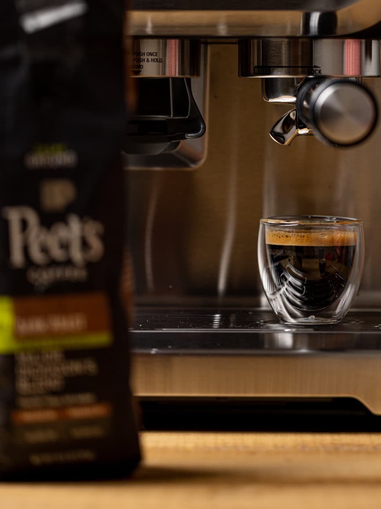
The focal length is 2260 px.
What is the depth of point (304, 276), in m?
1.390
